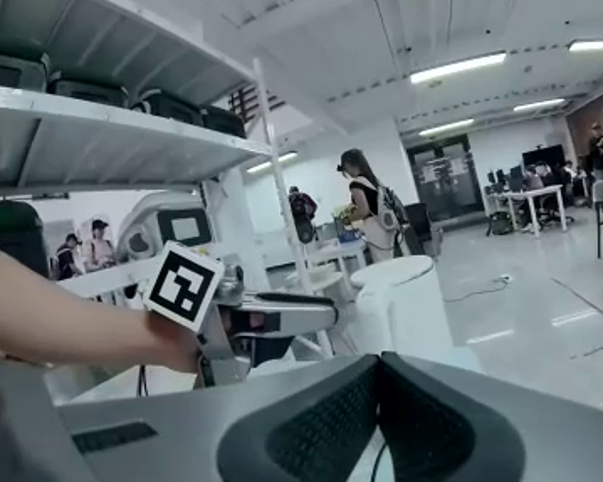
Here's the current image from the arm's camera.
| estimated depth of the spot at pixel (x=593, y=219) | 2470 millimetres |
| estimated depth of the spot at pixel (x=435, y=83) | 2865 millimetres |
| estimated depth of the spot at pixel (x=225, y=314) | 258 millimetres |
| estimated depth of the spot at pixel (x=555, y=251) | 2153 millimetres |
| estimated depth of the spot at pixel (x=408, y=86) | 3592 millimetres |
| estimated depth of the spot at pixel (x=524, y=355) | 1077 millimetres |
